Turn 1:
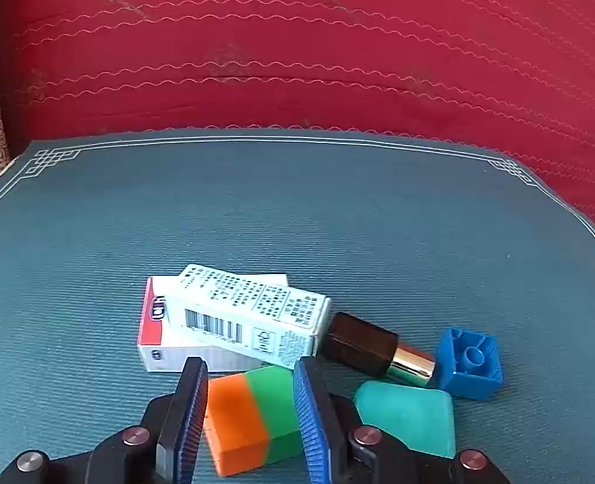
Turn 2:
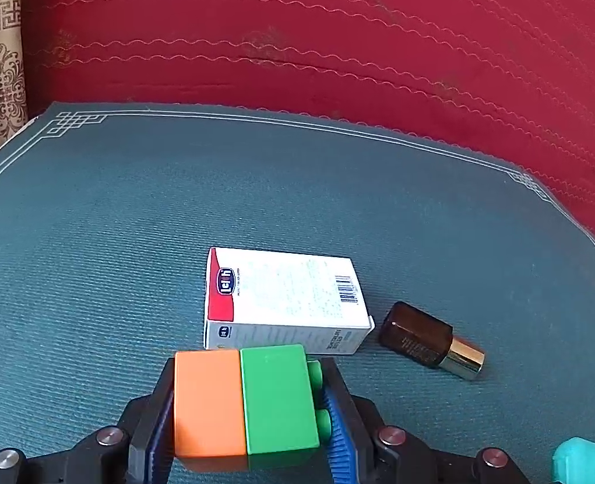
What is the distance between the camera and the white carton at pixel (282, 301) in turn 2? 6.1 inches
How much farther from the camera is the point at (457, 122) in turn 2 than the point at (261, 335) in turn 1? 17.2 inches
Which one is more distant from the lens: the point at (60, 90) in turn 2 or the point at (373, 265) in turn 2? The point at (60, 90) in turn 2
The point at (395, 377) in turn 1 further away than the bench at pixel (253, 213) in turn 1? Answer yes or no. No
